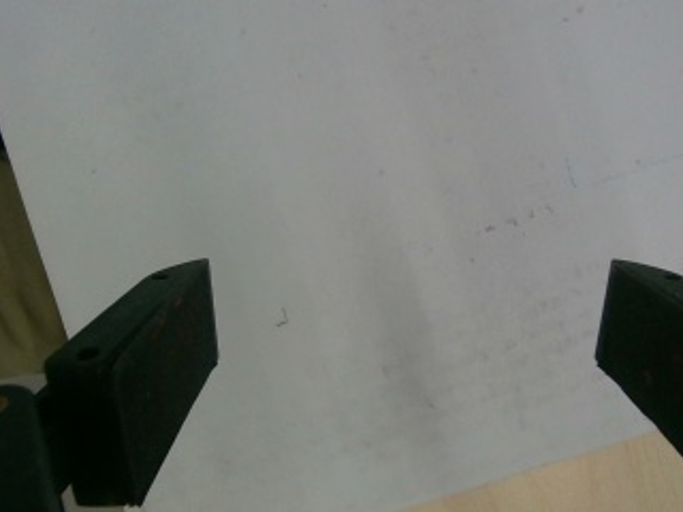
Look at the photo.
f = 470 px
The camera is separated from the point at (432,193) by 8.6 inches.
Looking through the camera, the point at (613,331) is about 3.6 inches away.
The point at (613,331) and the point at (114,244) sit about 8.4 inches from each other.
Behind the point at (376,282), at a greater camera distance, sits the point at (7,274), by 4.5 inches.
Going straight from the point at (376,282) to the point at (9,58) covers 8.1 inches.
From where the picture was taken, the point at (423,126) is about 8.6 inches away.
The point at (9,58) appears at a camera distance of 8.9 inches.
